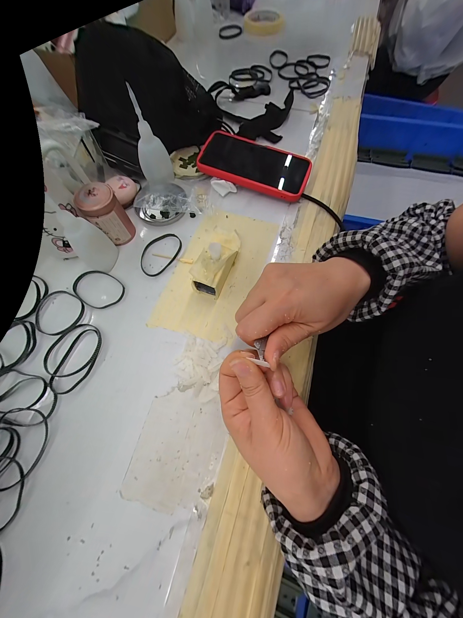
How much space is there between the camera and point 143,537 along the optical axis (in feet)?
0.615

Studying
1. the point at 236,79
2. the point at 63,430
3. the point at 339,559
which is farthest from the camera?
the point at 236,79

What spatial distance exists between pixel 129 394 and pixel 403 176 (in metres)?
0.789

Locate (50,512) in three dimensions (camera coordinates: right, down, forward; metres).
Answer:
(-0.166, 0.187, 0.194)

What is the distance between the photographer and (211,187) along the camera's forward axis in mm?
332

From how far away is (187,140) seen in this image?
0.355m

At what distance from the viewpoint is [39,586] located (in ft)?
0.581

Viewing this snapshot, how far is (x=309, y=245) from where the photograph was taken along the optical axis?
0.971 feet

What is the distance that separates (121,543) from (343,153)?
565mm

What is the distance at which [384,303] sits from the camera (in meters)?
0.197

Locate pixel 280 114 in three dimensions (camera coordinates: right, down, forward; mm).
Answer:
(89, -351, 381)

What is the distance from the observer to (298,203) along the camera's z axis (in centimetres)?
32.3

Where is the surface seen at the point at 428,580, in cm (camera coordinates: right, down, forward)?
(15.9, 22.0, 17.1)

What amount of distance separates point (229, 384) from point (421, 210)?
31.9 cm

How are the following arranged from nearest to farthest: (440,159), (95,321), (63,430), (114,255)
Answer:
(63,430)
(95,321)
(114,255)
(440,159)

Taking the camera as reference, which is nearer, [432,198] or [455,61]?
[432,198]

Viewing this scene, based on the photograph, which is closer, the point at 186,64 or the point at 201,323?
the point at 201,323

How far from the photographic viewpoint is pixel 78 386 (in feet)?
0.759

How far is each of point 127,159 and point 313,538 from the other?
0.512 metres

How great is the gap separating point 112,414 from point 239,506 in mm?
152

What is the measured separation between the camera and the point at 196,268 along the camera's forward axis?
242 millimetres

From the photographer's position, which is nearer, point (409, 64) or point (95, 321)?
point (95, 321)

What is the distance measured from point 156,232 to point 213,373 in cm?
21.7
